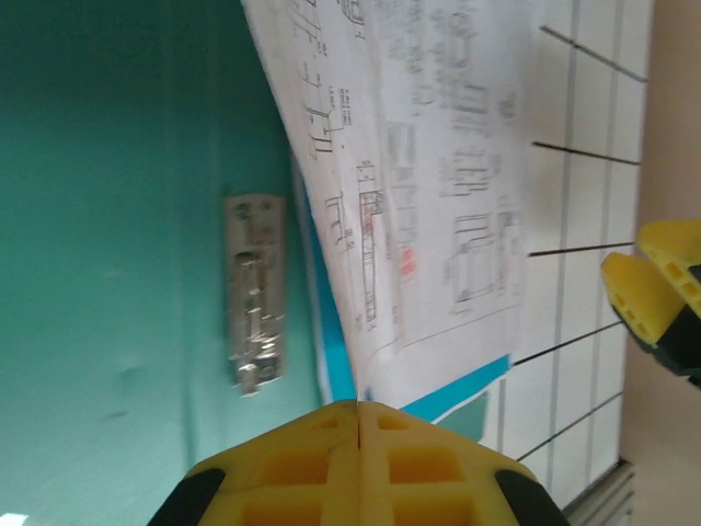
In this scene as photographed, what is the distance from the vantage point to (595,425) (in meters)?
0.53

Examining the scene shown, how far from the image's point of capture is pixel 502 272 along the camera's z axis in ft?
1.21

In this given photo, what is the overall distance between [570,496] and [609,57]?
1.638 ft

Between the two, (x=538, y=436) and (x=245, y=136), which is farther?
(x=538, y=436)

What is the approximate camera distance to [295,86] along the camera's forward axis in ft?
0.60

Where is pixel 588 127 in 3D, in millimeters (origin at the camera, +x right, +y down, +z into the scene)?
(251, -144, 448)

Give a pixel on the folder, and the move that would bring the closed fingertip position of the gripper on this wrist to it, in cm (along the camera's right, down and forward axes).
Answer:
(334, 356), offset (-1.0, 2.0, 16.6)

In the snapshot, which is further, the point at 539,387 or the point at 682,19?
the point at 682,19

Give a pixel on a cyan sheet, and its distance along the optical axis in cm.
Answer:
(460, 391), 34.3 cm

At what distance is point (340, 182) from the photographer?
21.9 centimetres

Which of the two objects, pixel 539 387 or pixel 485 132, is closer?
pixel 485 132

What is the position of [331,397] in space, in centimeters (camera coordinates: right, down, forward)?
(-1.0, 7.9, 26.0)

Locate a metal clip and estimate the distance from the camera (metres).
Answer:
(254, 290), 0.223 metres

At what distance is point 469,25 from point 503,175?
4.61 inches

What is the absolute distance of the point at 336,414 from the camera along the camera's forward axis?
0.271 ft

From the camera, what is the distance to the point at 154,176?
188mm

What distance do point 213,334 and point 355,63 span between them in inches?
6.45

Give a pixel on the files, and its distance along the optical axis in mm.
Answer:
(438, 164), 304 mm

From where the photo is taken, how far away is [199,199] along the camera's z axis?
0.662 feet

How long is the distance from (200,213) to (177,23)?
8.3cm

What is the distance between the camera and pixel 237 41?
0.21 m
